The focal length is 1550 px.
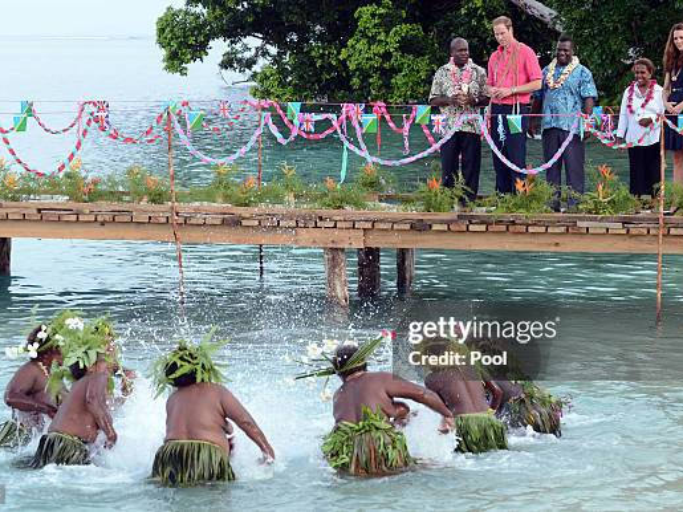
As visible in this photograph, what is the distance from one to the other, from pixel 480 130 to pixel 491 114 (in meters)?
0.21

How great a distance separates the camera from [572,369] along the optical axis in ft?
48.7

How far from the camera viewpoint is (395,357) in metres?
15.0

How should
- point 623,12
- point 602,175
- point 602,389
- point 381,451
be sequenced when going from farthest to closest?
point 623,12, point 602,175, point 602,389, point 381,451

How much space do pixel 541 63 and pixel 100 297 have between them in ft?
76.5

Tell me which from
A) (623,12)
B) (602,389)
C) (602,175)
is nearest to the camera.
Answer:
(602,389)

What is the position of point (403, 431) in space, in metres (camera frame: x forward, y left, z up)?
(11.45, -0.46, -1.30)

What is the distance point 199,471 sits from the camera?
1078 centimetres

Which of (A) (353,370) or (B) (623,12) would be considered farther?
(B) (623,12)

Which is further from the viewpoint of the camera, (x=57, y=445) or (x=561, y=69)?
(x=561, y=69)

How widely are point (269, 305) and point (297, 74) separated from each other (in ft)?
76.5

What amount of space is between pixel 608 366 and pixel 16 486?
248 inches

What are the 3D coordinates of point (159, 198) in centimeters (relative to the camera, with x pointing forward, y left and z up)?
(1758, 206, 66)

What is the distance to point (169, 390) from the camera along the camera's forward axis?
12.3 m

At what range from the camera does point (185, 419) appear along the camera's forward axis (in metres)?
10.7

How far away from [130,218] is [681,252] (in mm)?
5988

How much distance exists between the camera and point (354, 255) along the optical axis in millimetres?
22755

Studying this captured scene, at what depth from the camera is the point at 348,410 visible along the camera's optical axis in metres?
11.0

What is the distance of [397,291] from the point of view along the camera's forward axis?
62.6ft

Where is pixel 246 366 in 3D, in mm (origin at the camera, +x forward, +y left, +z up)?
(14926, 920, -1067)

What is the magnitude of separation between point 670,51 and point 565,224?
2.30 meters

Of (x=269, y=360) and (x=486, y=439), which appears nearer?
(x=486, y=439)

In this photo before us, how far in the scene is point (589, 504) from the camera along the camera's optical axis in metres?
11.0
